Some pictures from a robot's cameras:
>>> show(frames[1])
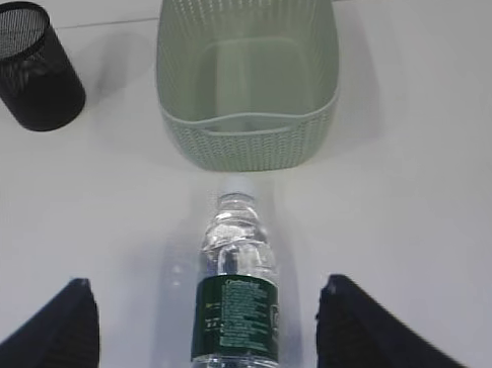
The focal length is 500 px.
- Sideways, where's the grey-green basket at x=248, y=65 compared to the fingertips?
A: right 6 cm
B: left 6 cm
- A
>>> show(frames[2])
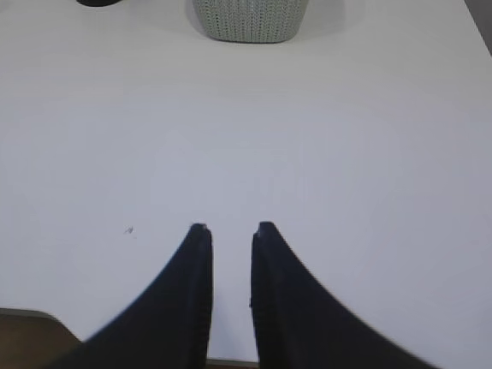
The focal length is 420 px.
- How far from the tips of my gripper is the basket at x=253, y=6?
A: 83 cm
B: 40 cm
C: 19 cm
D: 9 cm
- B
